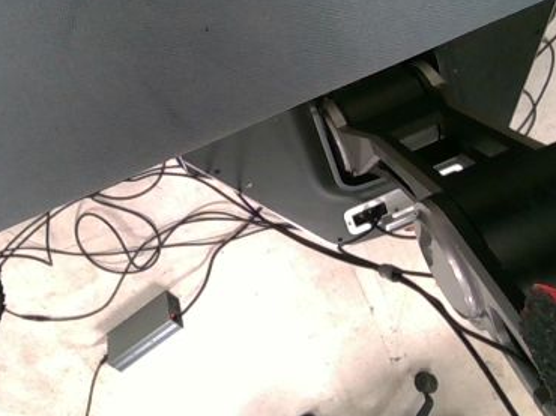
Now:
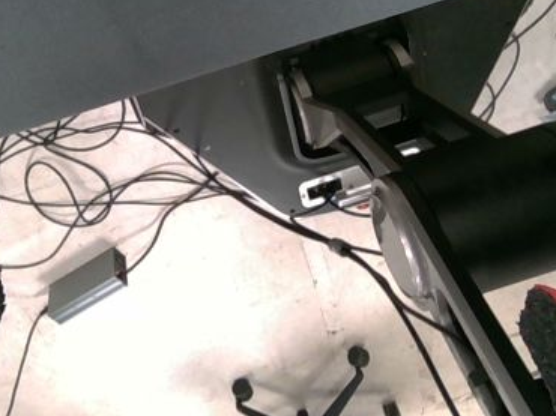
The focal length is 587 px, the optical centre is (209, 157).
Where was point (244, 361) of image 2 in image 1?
[308, 395]
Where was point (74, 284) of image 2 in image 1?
[131, 330]
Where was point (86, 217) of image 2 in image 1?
[137, 262]
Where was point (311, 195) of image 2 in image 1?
[357, 222]
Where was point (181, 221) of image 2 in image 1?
[230, 259]
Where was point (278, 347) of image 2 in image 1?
[342, 378]
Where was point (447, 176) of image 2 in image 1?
[488, 193]
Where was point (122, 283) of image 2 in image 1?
[178, 325]
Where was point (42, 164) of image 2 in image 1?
[90, 215]
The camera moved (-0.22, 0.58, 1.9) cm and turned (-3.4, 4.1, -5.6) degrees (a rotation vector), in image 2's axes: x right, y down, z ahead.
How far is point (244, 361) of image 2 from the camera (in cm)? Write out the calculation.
Match in image 1: (308, 395)
Lens distortion: small
Corrected for the turn = (308, 395) rotated by (3.4, -4.1, 5.6) degrees = (242, 360)
Disparity in x = 242 - 244 = -2 px, too small to triangulate
Depth ≈ 180.9 cm
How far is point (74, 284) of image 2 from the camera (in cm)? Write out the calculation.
Match in image 1: (131, 330)
Lens distortion: small
Corrected for the turn = (131, 330) rotated by (3.4, -4.1, 5.6) degrees = (74, 284)
Disparity in x = 74 - 74 = 0 px, too small to triangulate
Depth ≈ 144.8 cm
